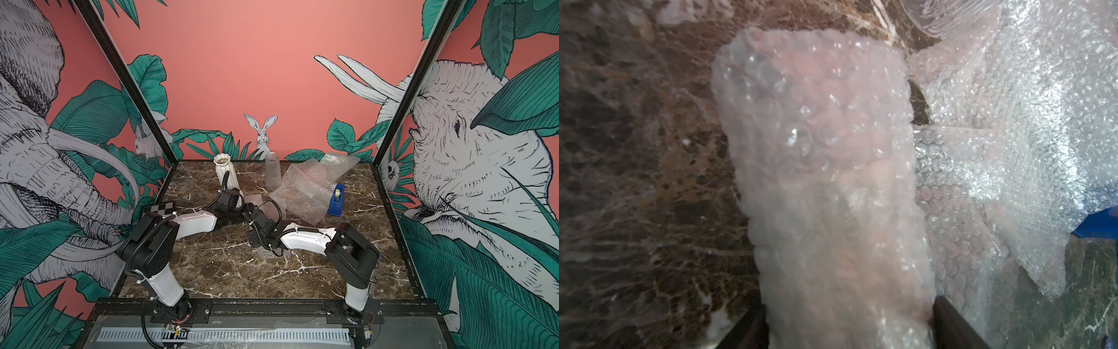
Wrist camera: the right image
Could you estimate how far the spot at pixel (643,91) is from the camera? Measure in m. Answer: 0.097 m
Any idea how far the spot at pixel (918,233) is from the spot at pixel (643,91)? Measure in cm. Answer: 11.5 cm
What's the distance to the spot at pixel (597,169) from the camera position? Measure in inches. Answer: 3.5 in
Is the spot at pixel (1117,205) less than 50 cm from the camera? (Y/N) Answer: Y
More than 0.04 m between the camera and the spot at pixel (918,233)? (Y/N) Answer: Y
